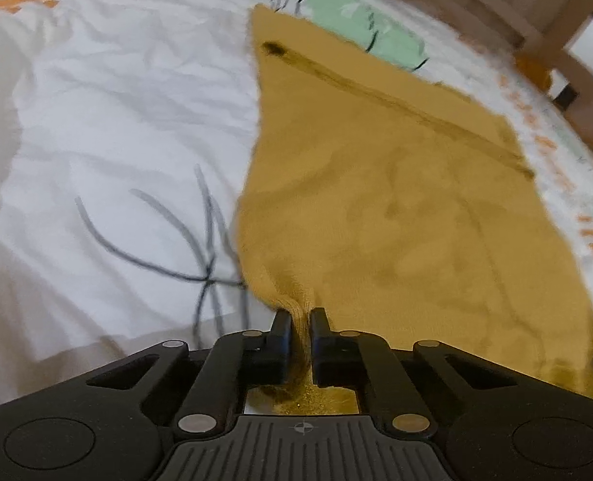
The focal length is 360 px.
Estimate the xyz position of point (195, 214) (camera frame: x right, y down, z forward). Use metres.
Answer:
(-0.049, -0.013, 0.173)

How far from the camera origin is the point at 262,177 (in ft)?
0.677

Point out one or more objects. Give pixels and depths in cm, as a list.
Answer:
- patterned bedsheet [89, 129]: 17.4 cm
- mustard garment [385, 202]: 24.0 cm

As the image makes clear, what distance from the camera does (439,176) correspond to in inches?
11.97

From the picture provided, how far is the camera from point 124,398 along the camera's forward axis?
65mm

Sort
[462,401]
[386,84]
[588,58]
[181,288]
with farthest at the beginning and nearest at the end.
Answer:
1. [588,58]
2. [386,84]
3. [181,288]
4. [462,401]

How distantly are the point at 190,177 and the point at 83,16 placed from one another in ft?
0.729

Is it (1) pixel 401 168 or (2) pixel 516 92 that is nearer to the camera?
(1) pixel 401 168

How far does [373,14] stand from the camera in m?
0.545

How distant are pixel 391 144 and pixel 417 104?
12.6 centimetres

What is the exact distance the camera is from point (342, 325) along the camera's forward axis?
0.525ft

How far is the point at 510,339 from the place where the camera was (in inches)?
7.86

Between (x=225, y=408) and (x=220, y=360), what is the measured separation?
0.070 ft

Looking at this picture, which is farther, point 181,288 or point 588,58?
point 588,58

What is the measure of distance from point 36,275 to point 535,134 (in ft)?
2.636

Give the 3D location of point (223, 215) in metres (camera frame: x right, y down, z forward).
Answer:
(-0.037, -0.013, 0.178)

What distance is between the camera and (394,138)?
312 millimetres

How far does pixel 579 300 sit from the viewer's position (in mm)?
279
